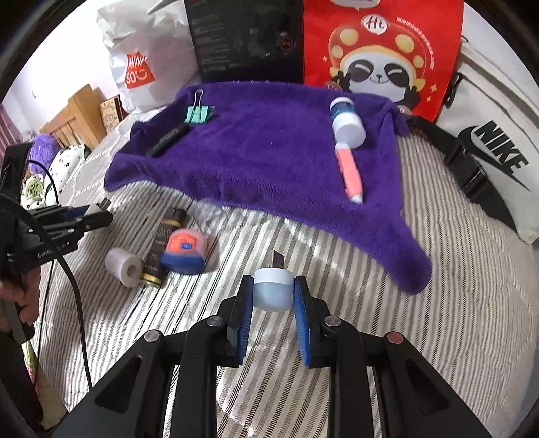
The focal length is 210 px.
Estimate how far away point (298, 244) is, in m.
0.168
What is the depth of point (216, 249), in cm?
17.1
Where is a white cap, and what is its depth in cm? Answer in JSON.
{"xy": [271, 289], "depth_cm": 10.7}
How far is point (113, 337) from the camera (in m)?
0.129
